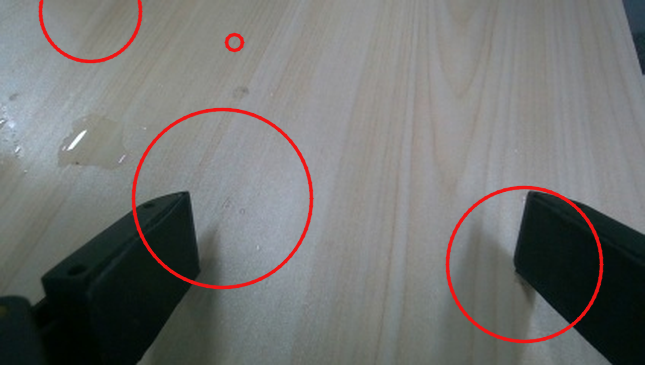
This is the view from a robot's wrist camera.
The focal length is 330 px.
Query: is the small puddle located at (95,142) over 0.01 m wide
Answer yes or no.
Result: yes
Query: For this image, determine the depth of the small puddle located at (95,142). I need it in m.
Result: Estimated at 0.114 m.
